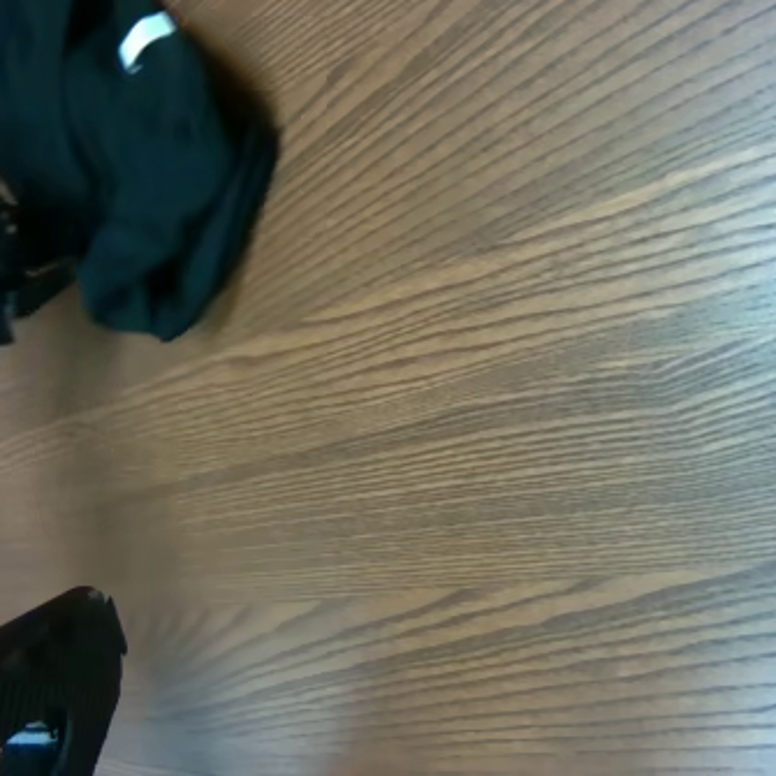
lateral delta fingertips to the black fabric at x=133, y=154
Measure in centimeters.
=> About 20.0cm left.
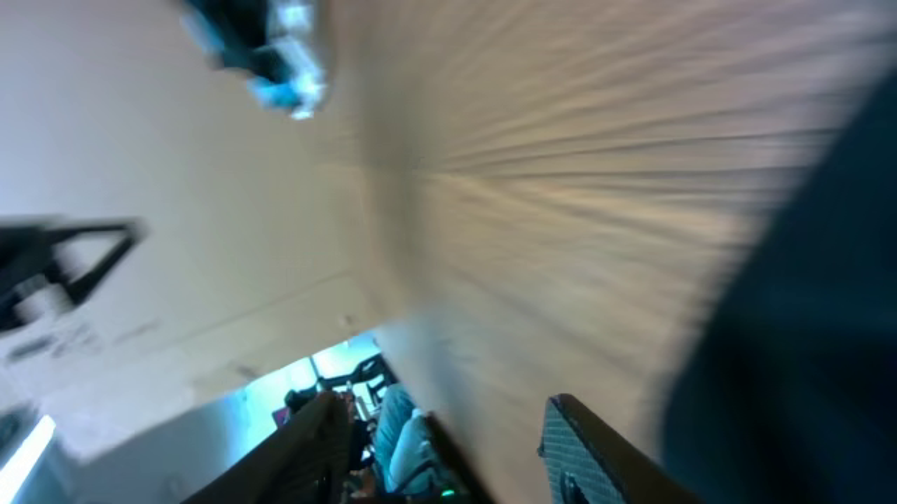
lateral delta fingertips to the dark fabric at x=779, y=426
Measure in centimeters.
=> About 9.5cm right.
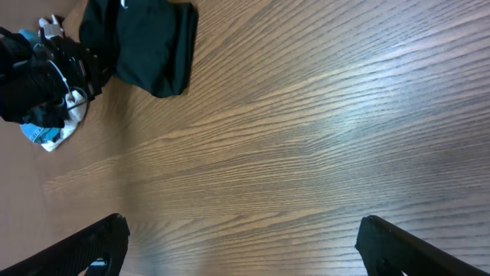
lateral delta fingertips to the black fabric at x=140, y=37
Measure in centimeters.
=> About 17.9cm left.
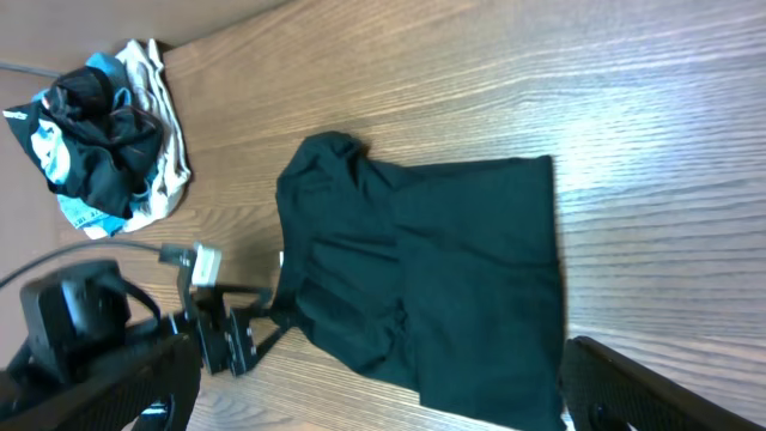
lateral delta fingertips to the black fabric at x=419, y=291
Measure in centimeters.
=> About 3.8cm right.
